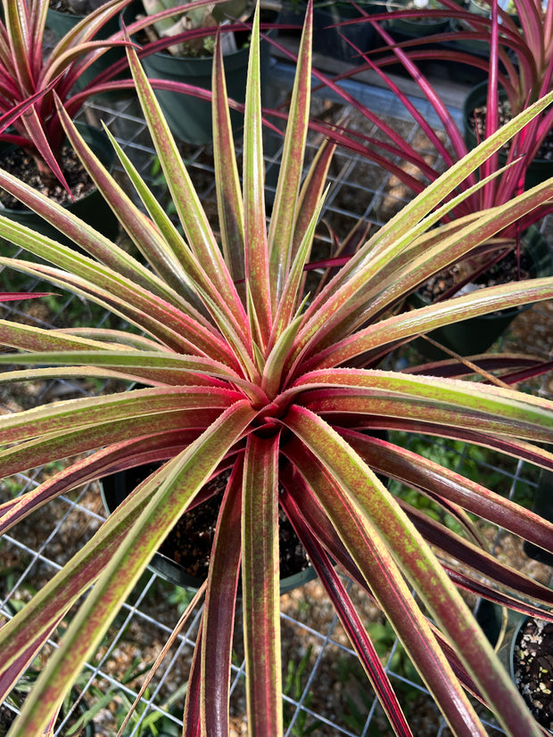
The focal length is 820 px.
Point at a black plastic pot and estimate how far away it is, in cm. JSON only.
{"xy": [162, 560], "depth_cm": 52.6}
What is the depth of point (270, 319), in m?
0.503
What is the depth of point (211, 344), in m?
0.498
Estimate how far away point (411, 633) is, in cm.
39.5
